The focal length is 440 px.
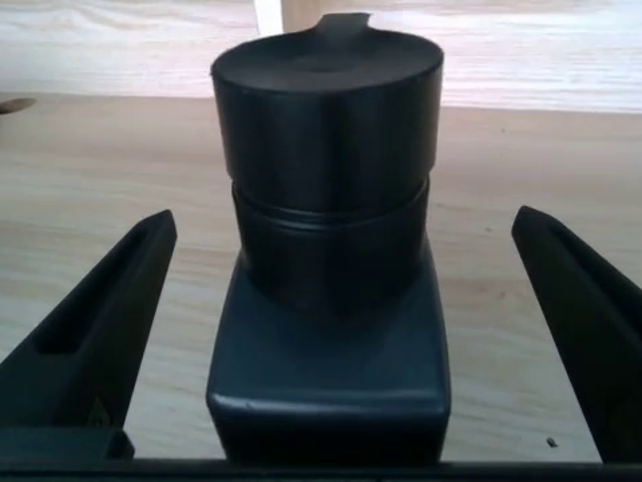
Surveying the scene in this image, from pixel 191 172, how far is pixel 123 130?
0.113 metres

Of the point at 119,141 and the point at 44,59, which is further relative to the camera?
the point at 44,59

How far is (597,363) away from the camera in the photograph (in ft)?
0.281

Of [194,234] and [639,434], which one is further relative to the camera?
[194,234]

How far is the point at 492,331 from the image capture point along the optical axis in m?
0.172

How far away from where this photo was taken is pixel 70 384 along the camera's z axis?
0.221 ft

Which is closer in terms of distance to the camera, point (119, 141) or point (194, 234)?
point (194, 234)

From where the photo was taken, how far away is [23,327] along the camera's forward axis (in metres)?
0.196

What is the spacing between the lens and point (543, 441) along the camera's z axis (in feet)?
0.454

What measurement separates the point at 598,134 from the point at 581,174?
0.181 feet

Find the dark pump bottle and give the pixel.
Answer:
(331, 255)

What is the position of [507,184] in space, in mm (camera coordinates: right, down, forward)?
(106, -32, 248)

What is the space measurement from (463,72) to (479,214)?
14.1cm

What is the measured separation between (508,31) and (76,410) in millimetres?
324

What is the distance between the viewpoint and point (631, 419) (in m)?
0.076

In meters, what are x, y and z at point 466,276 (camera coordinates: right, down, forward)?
(0.065, 0.016, 0.196)

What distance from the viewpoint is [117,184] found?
0.958ft

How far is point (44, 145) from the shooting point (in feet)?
1.168
